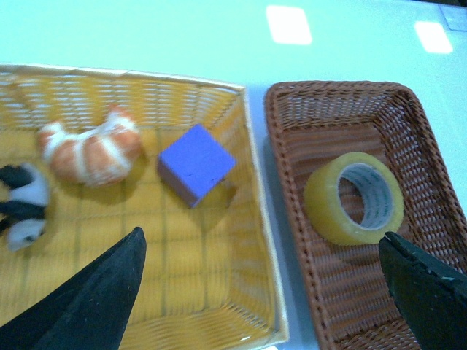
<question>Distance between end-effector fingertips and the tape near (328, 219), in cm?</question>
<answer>About 24.7cm</answer>
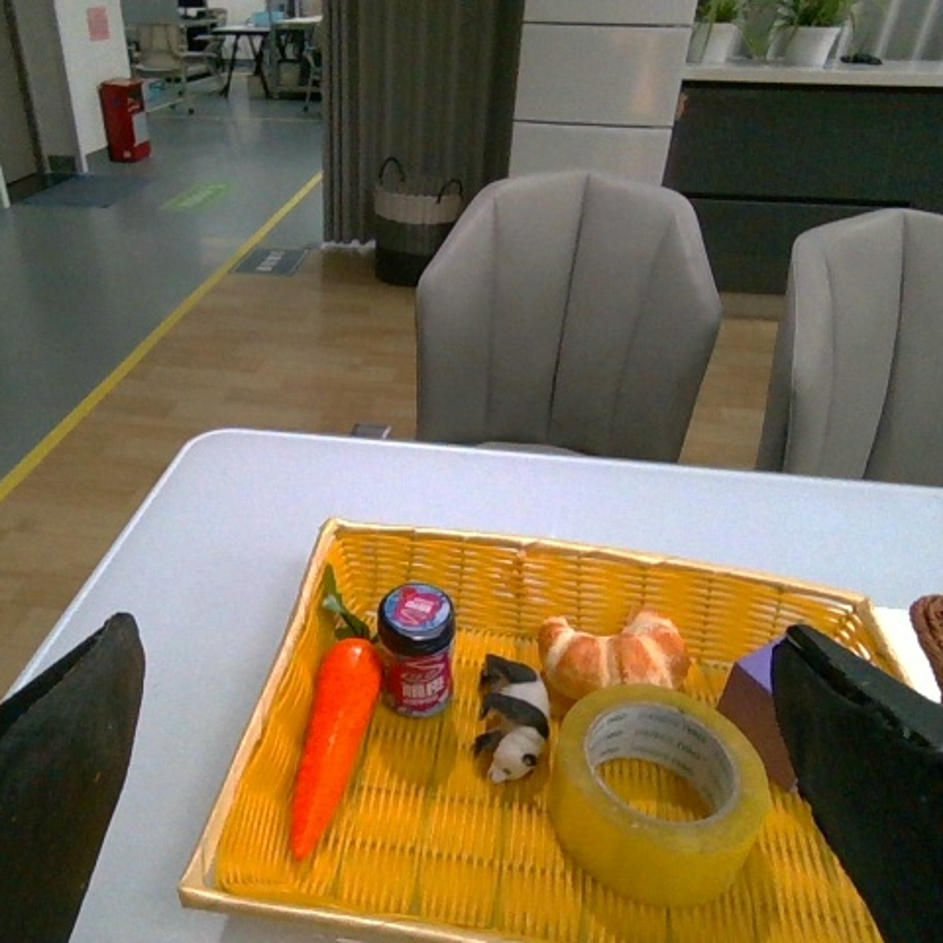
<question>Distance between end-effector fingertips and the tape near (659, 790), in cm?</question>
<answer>About 42.9cm</answer>
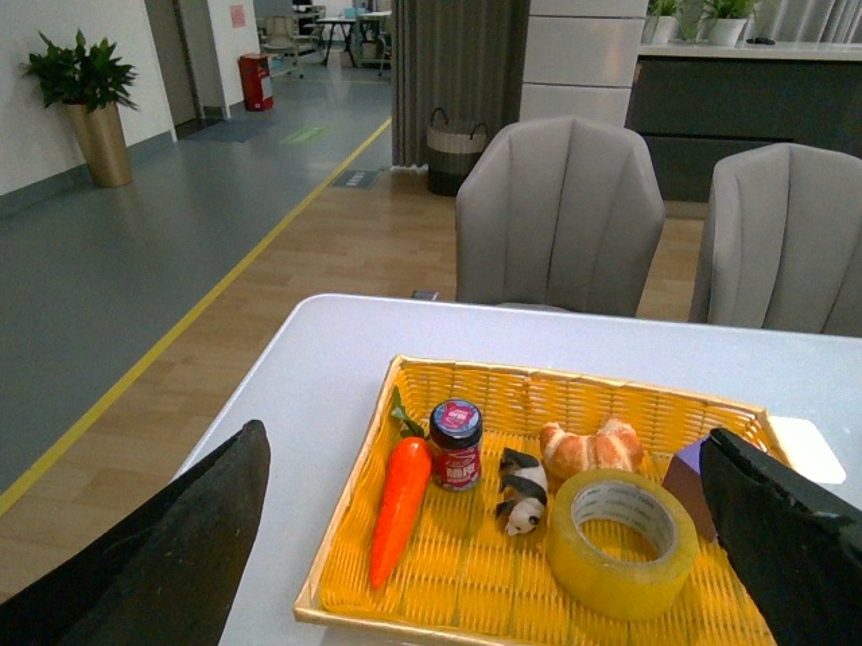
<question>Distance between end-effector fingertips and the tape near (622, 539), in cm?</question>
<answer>About 42.9cm</answer>
